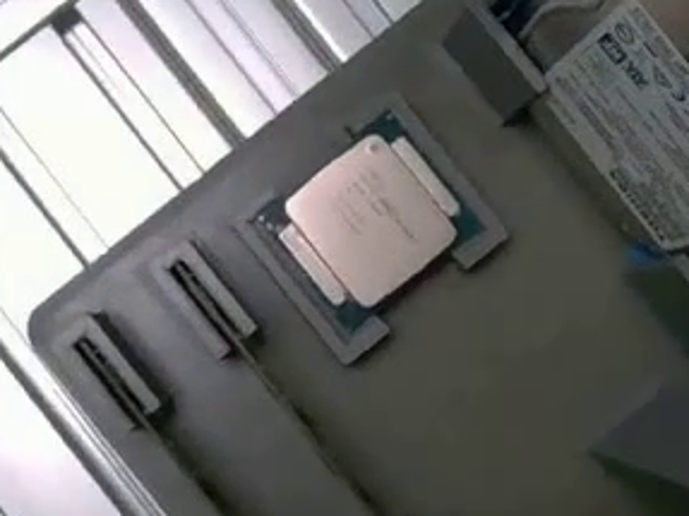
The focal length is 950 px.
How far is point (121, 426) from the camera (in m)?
0.276
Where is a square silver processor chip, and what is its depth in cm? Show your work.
Pixel: (373, 214)
Edges: (307, 271), (432, 172)
Size in pixels = √((432 − 307)² + (271 − 172)²) = 159 px
Physical size ≈ 4.8 cm
Depth = focal length × physical size / size in pixels = 950 × 4.8 / 159 = 28.7 cm
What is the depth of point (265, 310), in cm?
29.8
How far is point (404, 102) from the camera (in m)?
0.290
